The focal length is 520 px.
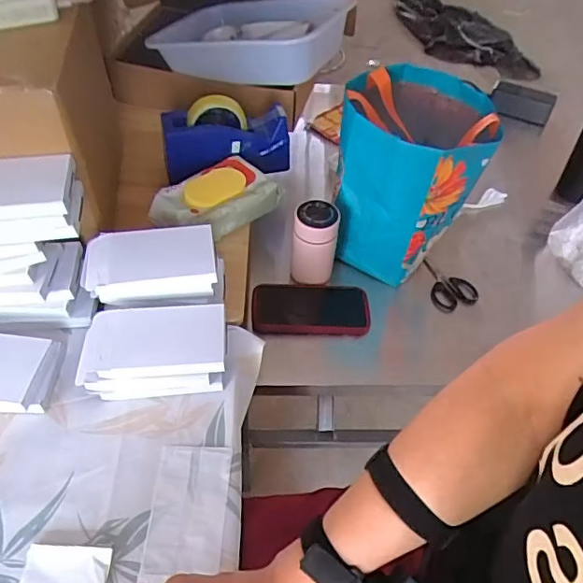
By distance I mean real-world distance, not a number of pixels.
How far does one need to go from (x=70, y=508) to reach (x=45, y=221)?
0.311 metres

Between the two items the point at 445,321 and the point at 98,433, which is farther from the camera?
the point at 445,321

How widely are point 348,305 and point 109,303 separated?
36.4cm

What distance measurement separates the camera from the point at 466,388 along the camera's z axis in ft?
1.213

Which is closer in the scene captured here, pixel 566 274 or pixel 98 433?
pixel 98 433

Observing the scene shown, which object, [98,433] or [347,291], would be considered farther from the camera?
[347,291]

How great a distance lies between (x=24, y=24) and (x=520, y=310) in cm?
80.6

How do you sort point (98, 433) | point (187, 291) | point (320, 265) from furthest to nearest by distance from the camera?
point (320, 265) → point (187, 291) → point (98, 433)

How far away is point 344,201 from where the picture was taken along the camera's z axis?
0.788 meters

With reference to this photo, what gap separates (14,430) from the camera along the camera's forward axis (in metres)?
0.593

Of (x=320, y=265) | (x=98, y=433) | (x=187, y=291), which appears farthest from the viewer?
(x=320, y=265)

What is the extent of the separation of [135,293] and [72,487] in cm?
23.0

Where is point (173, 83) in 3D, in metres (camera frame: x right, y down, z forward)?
(-0.230, -0.404, 1.018)

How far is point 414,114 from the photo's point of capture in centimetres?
85.1

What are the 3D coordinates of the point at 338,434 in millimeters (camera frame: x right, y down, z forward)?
(83, 251, 917)

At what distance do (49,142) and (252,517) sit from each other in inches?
18.92

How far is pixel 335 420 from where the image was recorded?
0.908m

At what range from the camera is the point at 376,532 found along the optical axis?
1.205 ft

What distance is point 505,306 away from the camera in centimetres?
83.3

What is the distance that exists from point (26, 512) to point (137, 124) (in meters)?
0.735

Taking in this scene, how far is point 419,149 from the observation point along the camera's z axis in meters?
0.658

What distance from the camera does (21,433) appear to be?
58.9 centimetres

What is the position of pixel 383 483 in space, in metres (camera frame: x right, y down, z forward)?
(0.068, 0.143, 0.389)
